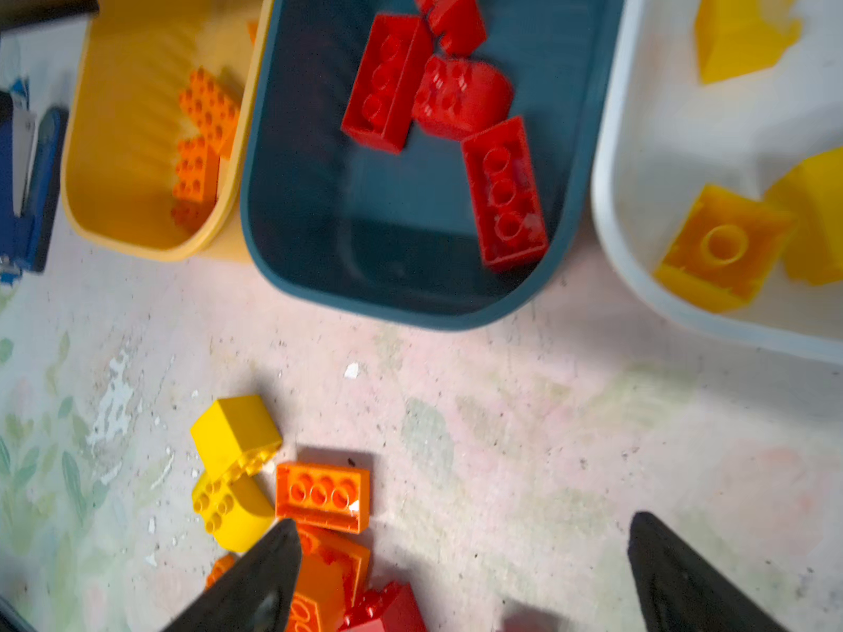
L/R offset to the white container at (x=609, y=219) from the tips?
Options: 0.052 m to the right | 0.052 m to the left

0.052 m to the right

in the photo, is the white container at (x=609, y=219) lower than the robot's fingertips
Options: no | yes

no

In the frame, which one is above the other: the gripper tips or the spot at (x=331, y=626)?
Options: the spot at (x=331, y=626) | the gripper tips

the gripper tips

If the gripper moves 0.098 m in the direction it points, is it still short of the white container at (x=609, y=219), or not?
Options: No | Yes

No

